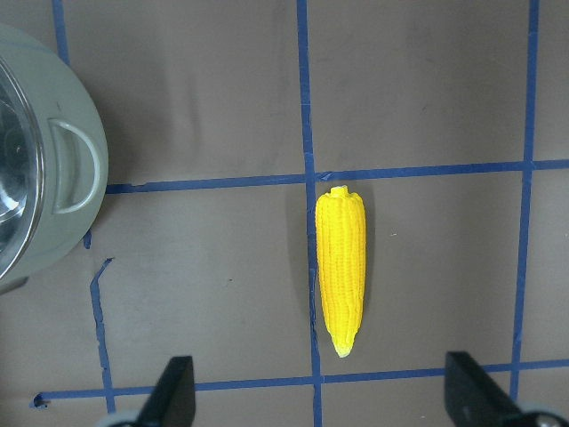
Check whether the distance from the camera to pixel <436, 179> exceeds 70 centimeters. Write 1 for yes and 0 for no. 0
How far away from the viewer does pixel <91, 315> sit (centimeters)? 46.2
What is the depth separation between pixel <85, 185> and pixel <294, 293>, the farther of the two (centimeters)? 11.9
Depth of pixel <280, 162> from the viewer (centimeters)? 43.6
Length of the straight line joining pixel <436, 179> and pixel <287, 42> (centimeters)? 21.1
